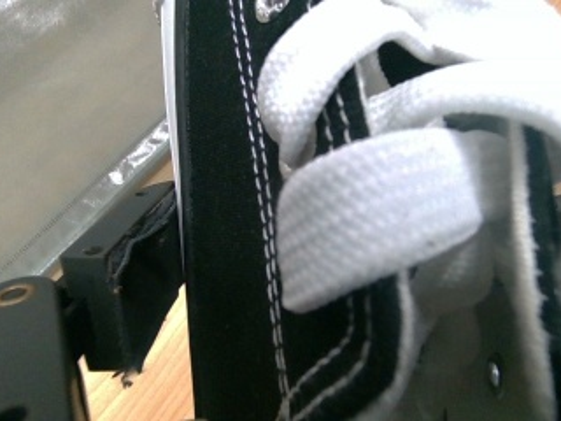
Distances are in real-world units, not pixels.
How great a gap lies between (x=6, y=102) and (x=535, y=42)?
350 millimetres

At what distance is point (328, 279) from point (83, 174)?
0.28 m

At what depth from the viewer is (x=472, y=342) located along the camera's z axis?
0.196 ft

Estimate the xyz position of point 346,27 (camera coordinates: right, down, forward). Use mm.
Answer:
(11, -30, 62)

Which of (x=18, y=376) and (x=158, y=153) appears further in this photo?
(x=158, y=153)

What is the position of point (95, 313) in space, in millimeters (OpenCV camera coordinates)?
(-34, 19, 73)

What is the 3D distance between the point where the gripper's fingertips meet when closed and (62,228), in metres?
0.24

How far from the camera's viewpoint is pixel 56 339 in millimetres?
61

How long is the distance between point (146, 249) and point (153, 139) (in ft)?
0.78

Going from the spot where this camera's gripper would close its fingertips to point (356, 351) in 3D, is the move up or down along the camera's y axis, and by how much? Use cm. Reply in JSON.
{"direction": "down", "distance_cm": 2.7}

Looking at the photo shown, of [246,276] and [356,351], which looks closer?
[356,351]

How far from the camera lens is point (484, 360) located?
0.193ft

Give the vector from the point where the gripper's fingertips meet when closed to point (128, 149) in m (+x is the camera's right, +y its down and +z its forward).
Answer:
(-0.127, -0.042, 0.191)

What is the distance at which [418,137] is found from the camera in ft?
0.18

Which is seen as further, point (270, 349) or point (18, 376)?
point (270, 349)

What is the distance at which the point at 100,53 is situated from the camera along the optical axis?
314mm

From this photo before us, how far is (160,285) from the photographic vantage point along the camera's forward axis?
8.6 cm

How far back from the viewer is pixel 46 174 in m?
0.29

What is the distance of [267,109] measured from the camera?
66 mm

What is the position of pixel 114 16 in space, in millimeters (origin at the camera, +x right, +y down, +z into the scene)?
(-137, -161, 322)

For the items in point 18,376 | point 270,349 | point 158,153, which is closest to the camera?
point 18,376

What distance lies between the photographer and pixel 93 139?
298mm

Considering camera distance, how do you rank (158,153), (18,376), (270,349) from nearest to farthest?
(18,376) < (270,349) < (158,153)

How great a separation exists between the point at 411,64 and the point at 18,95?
33.0 cm

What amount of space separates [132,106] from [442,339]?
0.30m

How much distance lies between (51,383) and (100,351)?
2.0 centimetres

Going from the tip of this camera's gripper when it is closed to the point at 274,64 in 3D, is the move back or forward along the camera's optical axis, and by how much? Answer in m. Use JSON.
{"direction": "back", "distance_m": 0.042}
